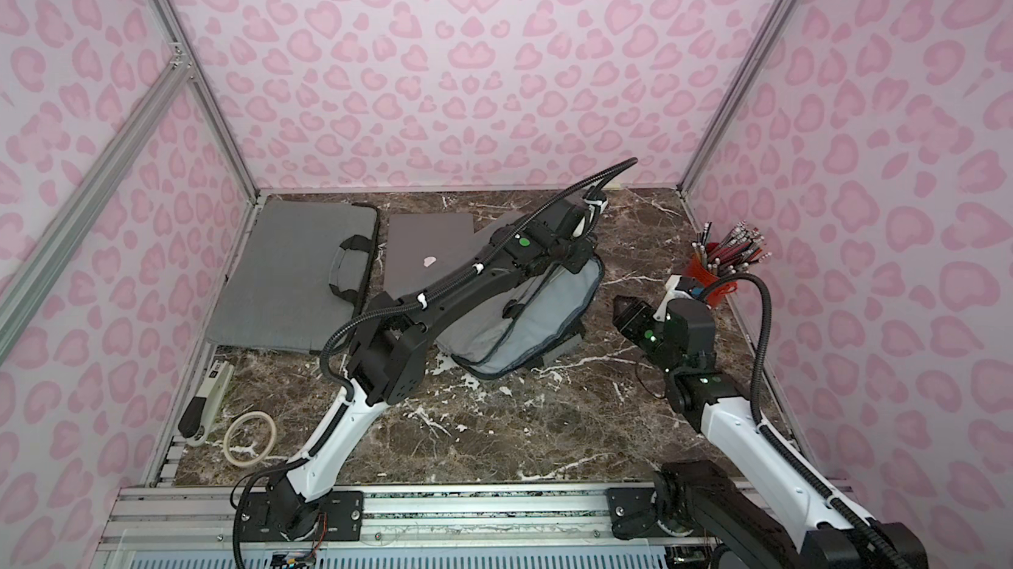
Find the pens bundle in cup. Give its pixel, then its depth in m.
(728, 255), 0.922 m
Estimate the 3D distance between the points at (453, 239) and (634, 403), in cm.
52.8
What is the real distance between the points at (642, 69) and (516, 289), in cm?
65.4
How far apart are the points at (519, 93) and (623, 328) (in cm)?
58.2
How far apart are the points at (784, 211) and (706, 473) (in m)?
0.573
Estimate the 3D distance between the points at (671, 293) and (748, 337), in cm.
39.7
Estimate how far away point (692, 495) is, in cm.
63.0
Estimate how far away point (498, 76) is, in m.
1.030
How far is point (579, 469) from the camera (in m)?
0.797
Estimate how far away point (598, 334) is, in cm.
96.4
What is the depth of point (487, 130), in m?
1.140
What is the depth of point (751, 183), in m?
1.028
